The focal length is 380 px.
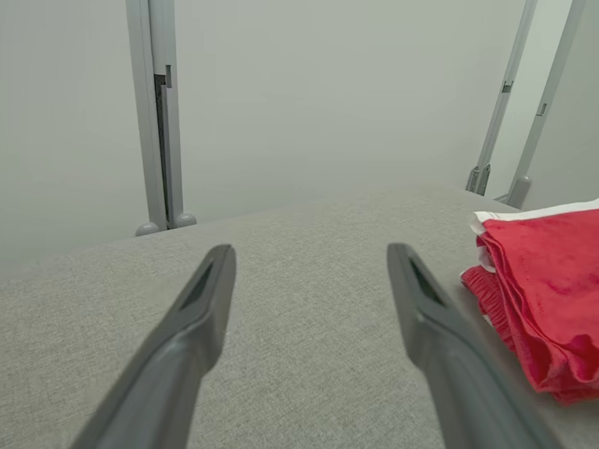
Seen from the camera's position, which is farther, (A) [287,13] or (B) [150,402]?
(A) [287,13]

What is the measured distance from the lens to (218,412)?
20.9cm

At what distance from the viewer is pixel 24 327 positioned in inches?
10.28

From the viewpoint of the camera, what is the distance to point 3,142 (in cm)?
51.6

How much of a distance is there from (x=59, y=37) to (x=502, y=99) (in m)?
1.127

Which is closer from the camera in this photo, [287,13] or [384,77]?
[287,13]

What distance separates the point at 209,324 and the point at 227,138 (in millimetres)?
666

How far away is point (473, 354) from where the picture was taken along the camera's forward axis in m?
0.067

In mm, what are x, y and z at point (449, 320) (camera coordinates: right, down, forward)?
(30, 19, 75)

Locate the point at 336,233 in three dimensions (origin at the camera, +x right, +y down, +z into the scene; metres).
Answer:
(0.043, 0.010, 0.424)

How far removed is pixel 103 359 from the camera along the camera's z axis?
0.777ft

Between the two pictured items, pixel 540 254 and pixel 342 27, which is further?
pixel 342 27

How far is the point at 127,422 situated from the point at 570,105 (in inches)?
48.82

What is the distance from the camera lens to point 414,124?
38.30 inches

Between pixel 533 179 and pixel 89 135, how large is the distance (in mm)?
1146

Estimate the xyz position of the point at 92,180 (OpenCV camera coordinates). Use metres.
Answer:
(-0.315, -0.068, 0.600)

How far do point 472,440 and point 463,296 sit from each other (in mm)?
290

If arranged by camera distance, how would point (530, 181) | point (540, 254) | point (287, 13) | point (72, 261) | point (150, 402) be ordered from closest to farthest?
point (150, 402) < point (540, 254) < point (72, 261) < point (287, 13) < point (530, 181)

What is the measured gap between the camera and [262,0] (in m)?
0.644

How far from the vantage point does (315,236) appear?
0.413m

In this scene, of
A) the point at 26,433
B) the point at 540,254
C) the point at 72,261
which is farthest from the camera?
the point at 72,261

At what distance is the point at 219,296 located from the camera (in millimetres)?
87

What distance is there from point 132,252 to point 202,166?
36.4 cm
